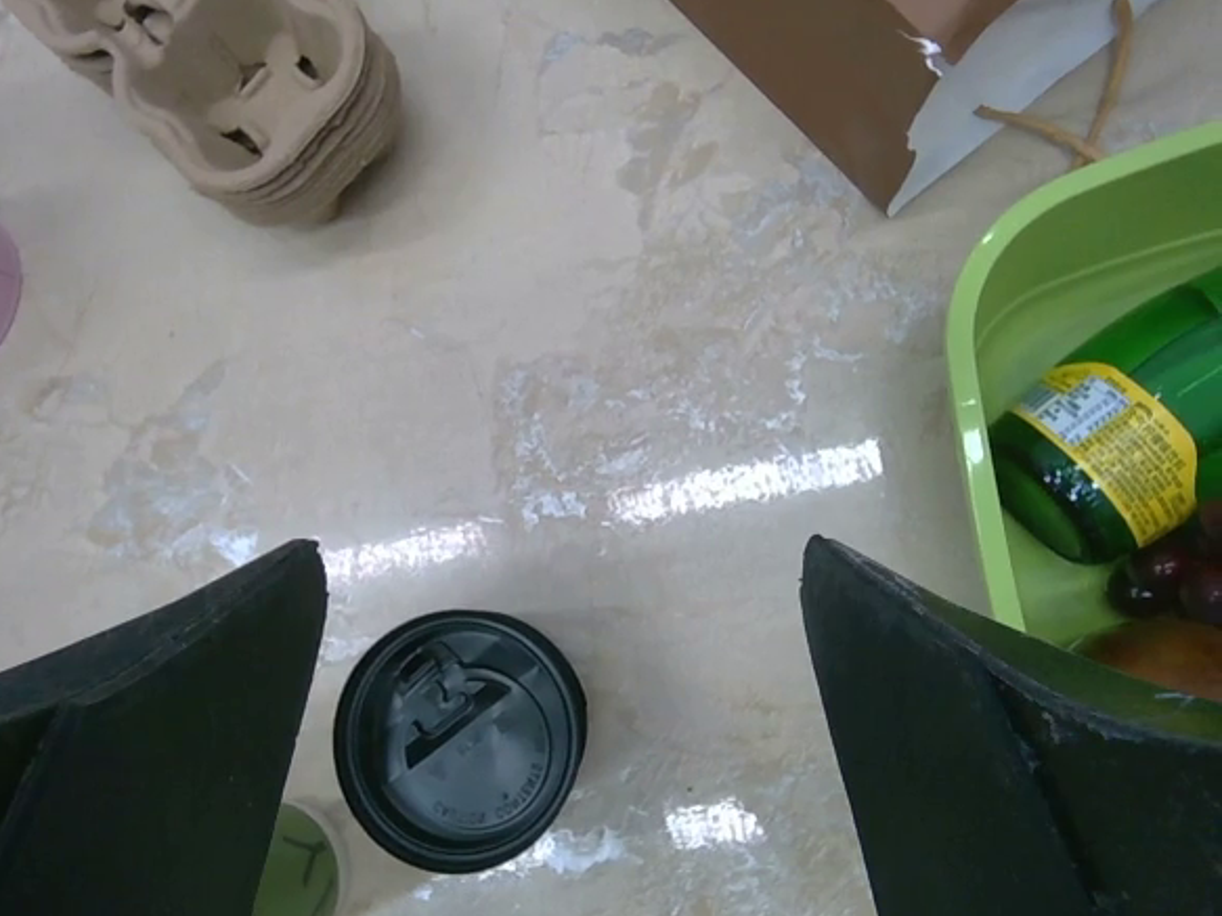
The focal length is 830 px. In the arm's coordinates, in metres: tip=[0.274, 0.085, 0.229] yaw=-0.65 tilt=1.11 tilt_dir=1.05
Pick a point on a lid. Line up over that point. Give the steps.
Lid: pixel (460, 730)
Going straight down, the gripper lands at: (691, 609)
Gap right in the picture: about -0.083 m
Gap up in the picture: about -0.048 m
Picture right, in the arm's axes = (cos(yaw), sin(yaw)) = (cos(-0.65), sin(-0.65)) = (0.796, -0.605)
Picture up, in the arm's axes = (-sin(yaw), cos(yaw)) = (0.605, 0.796)
Move = gap right * picture right + gap up * picture up = -0.083 * (0.796, -0.605) + (-0.048) * (0.605, 0.796) = (-0.095, 0.012) m
Target = tip + move = (0.274, 0.085) + (-0.095, 0.012) = (0.179, 0.097) m
Distance to move = sqrt((-0.095)^2 + 0.012^2) = 0.096 m
Lined up already (within 0.02 m)? 0.096 >= 0.02, so no
